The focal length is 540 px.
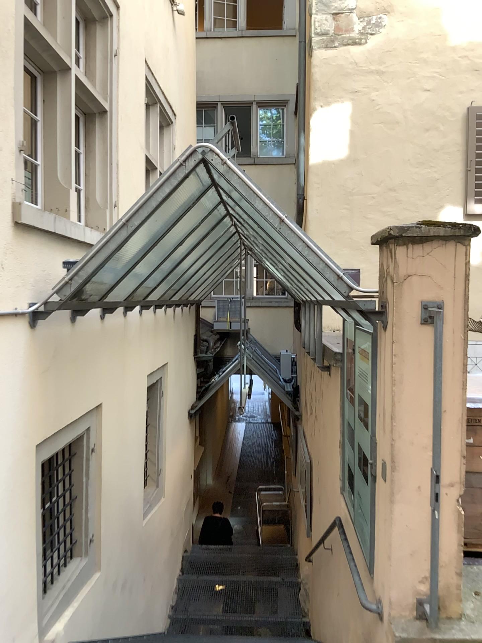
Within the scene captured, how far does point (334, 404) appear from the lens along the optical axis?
4508mm

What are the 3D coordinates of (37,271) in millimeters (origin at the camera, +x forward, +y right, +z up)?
(2959, -1119, 265)

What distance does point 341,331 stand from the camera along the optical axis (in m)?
4.38

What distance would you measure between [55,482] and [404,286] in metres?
2.70

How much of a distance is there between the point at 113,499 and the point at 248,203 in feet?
10.1

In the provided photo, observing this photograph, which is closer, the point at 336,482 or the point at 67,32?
the point at 67,32

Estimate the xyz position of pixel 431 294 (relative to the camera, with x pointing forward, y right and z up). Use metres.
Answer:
(2.41, 0.85, 0.11)

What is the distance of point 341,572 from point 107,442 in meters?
2.10

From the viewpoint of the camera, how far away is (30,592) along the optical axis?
2883 millimetres

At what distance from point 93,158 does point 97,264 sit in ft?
5.95

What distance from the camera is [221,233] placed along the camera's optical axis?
439 centimetres

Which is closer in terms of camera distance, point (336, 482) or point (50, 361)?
point (50, 361)

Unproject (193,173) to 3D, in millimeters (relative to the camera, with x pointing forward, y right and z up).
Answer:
(3035, -274, 822)

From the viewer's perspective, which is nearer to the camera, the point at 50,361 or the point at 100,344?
the point at 50,361

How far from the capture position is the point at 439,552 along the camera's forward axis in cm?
245

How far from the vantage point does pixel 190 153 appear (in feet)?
9.19

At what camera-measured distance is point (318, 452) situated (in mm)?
4961

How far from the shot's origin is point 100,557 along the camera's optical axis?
14.1 feet

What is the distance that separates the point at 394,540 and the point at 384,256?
1.33 metres

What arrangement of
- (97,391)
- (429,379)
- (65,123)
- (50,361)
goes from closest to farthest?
(429,379) → (50,361) → (65,123) → (97,391)

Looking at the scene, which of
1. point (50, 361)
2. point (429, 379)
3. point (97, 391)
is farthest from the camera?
point (97, 391)

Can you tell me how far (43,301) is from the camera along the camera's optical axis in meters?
2.88

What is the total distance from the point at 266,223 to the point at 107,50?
2.83m
